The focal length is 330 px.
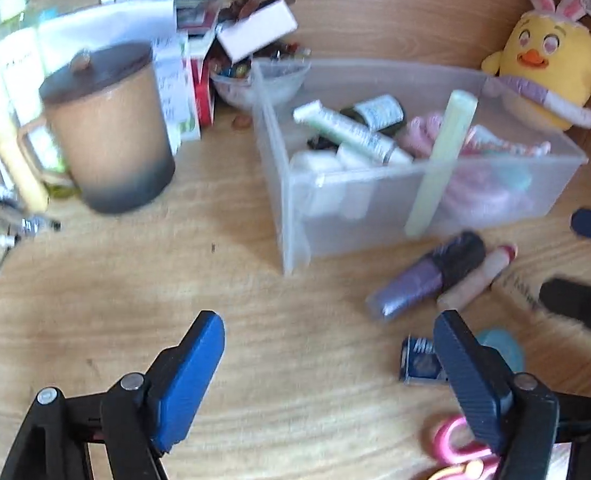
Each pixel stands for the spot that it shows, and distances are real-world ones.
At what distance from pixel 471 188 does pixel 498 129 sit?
6.67 inches

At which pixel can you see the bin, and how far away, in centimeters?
(383, 205), 17.8 centimeters

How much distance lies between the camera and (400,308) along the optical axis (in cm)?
17.3

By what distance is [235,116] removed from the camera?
1.081ft

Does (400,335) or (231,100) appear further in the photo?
(231,100)

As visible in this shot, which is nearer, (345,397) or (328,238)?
(345,397)

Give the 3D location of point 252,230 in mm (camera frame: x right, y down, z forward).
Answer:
(-30, -6, 228)

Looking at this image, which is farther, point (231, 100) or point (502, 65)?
point (502, 65)

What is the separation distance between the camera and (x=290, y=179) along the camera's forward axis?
5.77 inches

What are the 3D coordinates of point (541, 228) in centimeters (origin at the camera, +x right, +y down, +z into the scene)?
(21.7, -0.9, 23.2)

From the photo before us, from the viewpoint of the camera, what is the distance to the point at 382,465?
0.130 meters

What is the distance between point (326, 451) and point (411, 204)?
0.145m

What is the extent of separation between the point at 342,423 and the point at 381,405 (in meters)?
0.023

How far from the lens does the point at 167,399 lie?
0.072 metres

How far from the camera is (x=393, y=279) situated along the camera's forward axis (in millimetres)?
185

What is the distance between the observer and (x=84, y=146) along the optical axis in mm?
179

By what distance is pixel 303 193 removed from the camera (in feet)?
0.508

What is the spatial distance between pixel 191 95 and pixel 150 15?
0.094 meters
